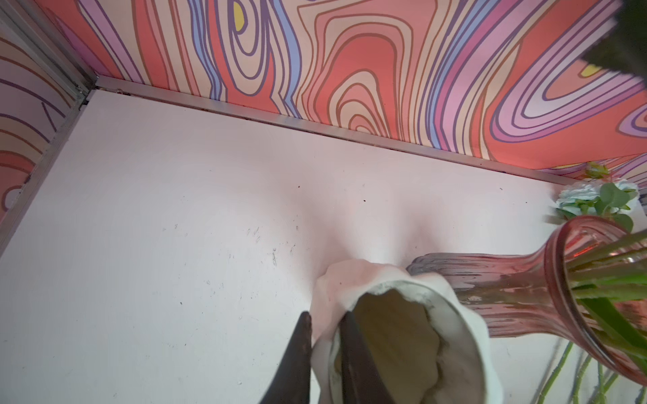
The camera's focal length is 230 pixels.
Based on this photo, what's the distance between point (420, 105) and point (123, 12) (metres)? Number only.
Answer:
0.44
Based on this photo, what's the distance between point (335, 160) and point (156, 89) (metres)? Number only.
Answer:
0.33
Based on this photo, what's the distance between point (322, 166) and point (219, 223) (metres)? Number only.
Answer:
0.18
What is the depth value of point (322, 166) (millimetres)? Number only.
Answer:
385
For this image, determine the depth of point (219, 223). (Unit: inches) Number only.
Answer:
13
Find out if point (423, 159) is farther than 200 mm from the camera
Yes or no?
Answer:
Yes.
